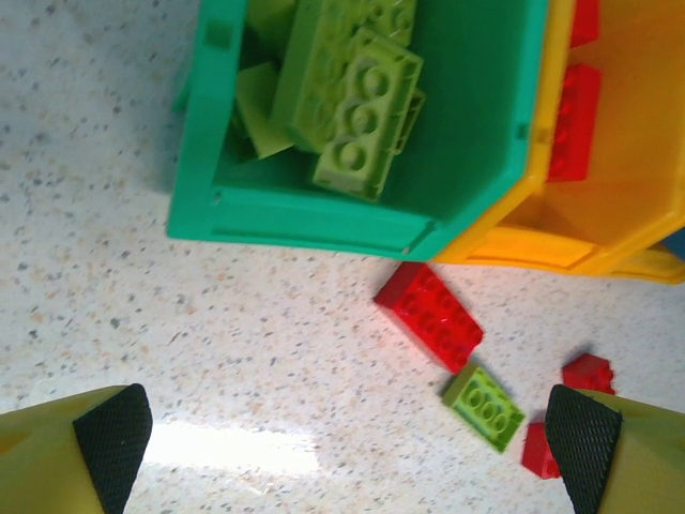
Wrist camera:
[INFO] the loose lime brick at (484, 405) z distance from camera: 26.1 cm
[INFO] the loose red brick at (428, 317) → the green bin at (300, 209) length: 10.4 cm
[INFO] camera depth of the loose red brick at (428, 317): 22.2 cm
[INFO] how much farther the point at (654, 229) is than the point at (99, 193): 5.7 cm
